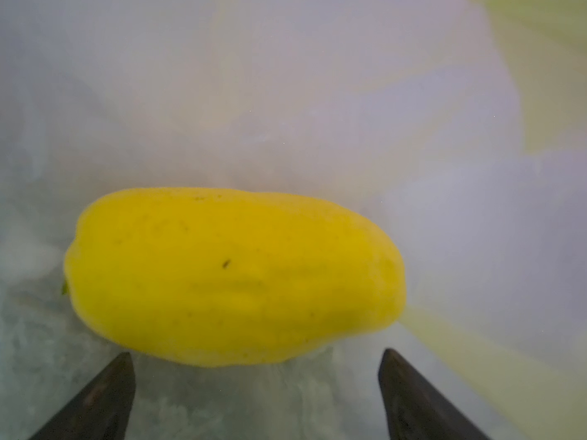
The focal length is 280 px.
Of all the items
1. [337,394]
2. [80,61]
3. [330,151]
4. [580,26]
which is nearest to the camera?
[80,61]

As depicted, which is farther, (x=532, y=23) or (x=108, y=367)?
(x=532, y=23)

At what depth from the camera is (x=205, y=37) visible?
0.434ft

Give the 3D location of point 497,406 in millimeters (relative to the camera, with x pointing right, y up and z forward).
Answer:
(123, -107, 197)

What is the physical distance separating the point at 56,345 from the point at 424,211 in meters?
0.199

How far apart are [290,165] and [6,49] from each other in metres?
0.125

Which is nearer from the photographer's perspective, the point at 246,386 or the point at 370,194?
the point at 246,386

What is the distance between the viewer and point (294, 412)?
129 millimetres

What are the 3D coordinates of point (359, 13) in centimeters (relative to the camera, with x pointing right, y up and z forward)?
(4.4, 13.4, 19.6)

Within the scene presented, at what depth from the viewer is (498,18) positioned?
27.9 cm

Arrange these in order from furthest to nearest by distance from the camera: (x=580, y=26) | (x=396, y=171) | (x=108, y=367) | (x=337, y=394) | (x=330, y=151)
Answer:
(x=580, y=26) → (x=396, y=171) → (x=330, y=151) → (x=337, y=394) → (x=108, y=367)

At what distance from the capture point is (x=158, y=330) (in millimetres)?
76

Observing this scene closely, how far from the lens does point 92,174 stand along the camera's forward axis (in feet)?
0.324

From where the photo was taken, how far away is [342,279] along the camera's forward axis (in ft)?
0.326

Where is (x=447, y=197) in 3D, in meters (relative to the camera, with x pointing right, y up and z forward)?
(0.102, 0.015, 0.207)

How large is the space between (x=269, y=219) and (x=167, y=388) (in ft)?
0.238

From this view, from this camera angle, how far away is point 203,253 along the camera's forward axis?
0.081 m

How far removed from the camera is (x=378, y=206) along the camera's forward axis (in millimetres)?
174

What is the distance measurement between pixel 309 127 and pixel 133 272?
0.385 ft

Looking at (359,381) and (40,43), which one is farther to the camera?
(359,381)

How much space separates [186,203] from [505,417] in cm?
23.1

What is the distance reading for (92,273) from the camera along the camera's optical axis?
0.073 meters
